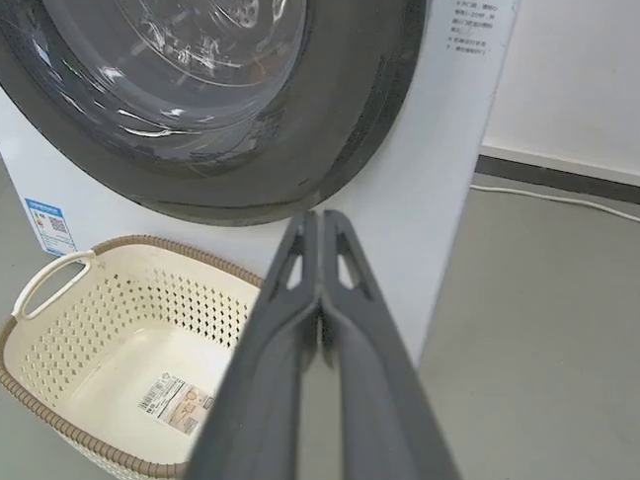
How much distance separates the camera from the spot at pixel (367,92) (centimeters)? Approximately 37.2 centimeters
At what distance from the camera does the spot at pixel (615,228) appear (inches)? Approximately 36.4 inches
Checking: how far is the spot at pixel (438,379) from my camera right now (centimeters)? Approximately 68.6 centimeters
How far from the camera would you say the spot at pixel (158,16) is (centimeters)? Approximately 47.9 centimeters
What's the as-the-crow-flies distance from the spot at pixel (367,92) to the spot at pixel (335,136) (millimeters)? Approximately 54 millimeters
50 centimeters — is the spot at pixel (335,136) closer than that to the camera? Yes
